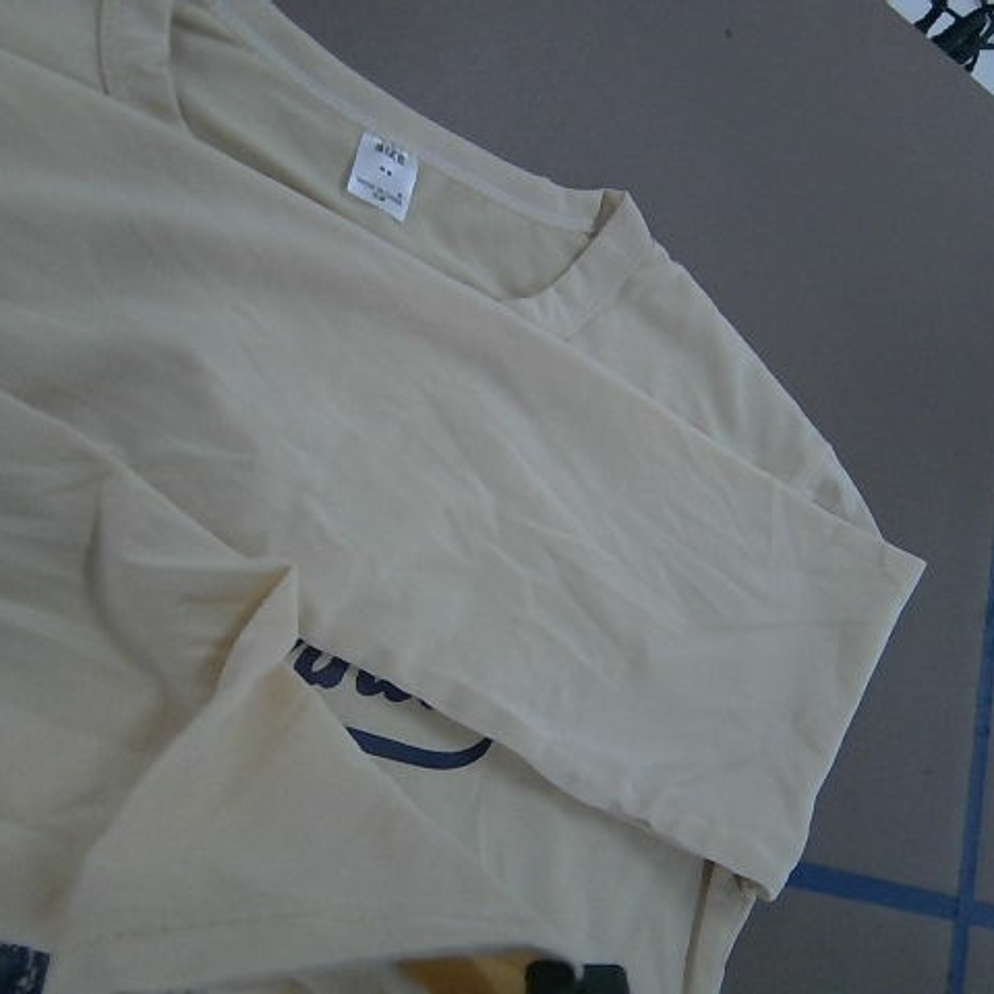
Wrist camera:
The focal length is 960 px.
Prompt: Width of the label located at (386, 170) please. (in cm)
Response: 1.9

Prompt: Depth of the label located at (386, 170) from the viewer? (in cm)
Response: 30.4

